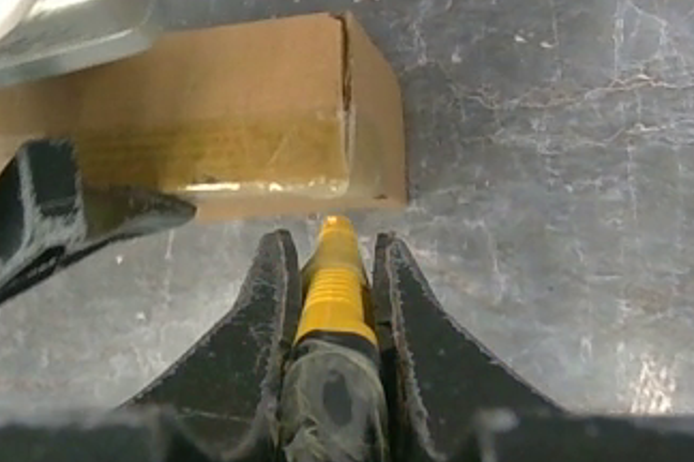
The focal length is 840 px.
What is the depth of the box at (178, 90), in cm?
26.5
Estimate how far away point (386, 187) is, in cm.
29.6
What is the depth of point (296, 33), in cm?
25.3
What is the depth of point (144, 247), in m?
0.358
